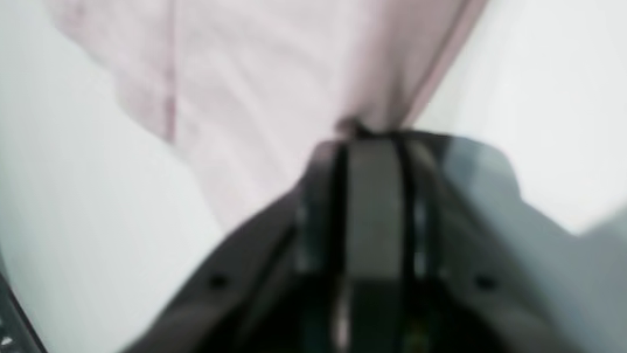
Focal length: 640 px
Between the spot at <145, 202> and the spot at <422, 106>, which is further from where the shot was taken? spot at <145, 202>
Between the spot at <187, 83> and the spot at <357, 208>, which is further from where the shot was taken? spot at <187, 83>
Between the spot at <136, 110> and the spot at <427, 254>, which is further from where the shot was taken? spot at <136, 110>
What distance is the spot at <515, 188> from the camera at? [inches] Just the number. 3.8
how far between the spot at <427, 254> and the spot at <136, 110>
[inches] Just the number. 5.2
